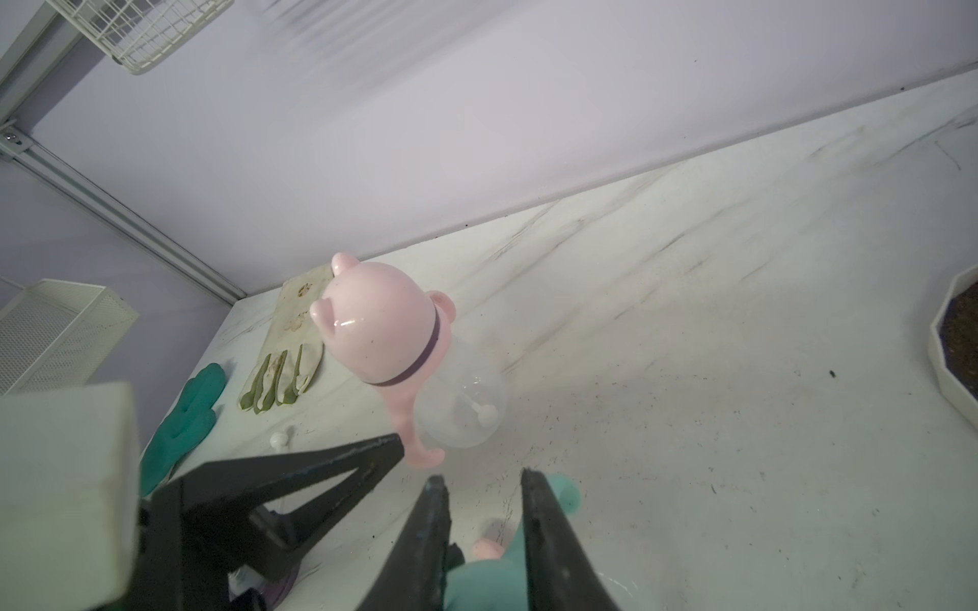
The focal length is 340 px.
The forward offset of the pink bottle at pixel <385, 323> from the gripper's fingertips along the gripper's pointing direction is 10.6 cm.
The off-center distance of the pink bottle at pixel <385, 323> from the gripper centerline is 5.7 cm left.
